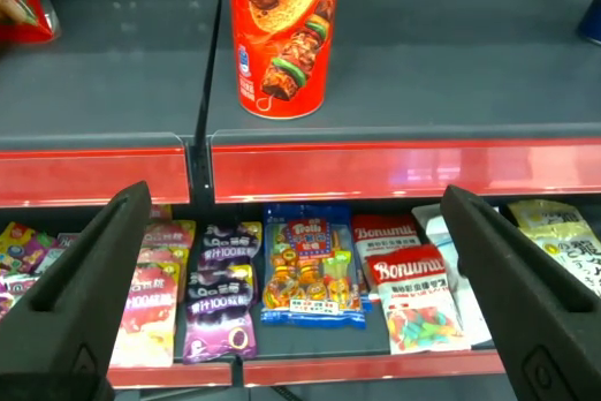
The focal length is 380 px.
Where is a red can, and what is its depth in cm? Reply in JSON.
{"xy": [282, 28], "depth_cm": 19.8}
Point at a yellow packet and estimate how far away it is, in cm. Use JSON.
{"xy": [538, 213], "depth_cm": 65.0}
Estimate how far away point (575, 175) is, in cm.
24.7
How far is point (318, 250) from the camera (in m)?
0.589
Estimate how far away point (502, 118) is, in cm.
24.1
